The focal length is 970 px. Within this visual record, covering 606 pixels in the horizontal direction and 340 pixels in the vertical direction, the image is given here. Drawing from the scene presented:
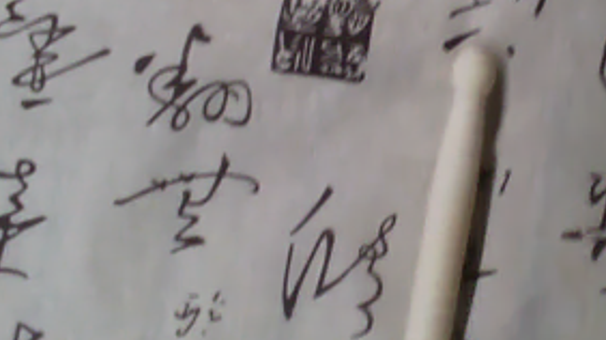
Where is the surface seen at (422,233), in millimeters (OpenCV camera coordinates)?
(39, 21, 315)

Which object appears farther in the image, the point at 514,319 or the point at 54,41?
the point at 54,41

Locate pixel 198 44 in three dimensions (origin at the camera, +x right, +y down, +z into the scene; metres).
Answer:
(-0.034, -0.042, 0.328)

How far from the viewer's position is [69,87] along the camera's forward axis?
33.4 centimetres

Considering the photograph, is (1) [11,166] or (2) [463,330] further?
(1) [11,166]

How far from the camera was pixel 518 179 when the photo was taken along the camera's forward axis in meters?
0.312

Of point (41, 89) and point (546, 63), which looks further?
point (41, 89)

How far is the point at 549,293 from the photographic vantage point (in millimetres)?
309

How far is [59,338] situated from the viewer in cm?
33.3

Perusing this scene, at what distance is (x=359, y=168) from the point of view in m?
0.320

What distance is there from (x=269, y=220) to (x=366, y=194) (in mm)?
33

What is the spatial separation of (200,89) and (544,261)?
126mm

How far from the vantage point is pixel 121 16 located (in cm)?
33.3

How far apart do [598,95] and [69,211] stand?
0.583ft

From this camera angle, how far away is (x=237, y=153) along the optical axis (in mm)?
326

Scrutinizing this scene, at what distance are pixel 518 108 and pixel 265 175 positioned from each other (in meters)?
0.086

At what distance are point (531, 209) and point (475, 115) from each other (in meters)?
0.036

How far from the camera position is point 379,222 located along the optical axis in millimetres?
318

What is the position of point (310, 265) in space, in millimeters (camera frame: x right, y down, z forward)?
(3, 31, 320)

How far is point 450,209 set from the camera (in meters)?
0.310
